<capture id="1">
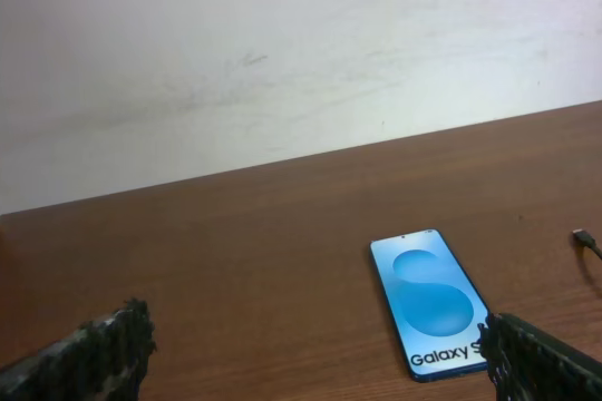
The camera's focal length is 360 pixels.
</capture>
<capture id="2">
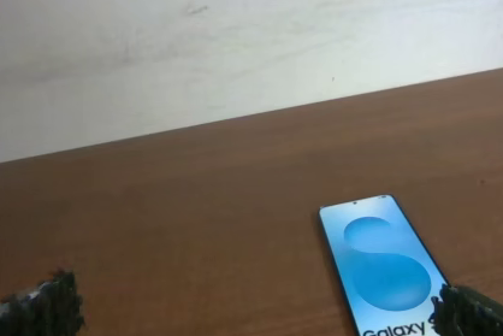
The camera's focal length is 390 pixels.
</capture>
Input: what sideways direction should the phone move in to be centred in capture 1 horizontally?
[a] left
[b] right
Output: a
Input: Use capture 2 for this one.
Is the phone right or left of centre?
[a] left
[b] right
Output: b
